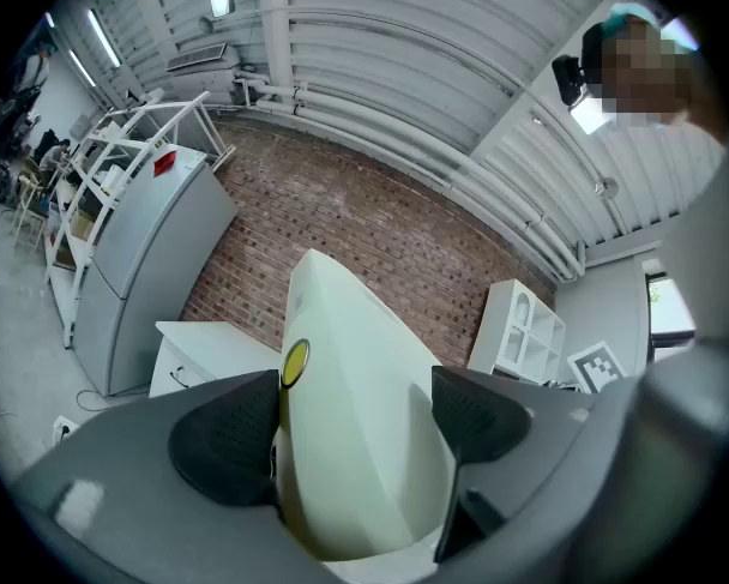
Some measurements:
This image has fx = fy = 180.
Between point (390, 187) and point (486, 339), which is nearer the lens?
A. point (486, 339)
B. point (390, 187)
A. point (486, 339)
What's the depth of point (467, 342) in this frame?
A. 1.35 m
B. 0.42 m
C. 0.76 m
A. 1.35 m
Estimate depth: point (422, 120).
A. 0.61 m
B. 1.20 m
B. 1.20 m
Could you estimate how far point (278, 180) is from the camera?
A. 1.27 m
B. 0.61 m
A. 1.27 m
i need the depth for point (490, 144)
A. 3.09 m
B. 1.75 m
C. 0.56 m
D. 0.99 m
D. 0.99 m
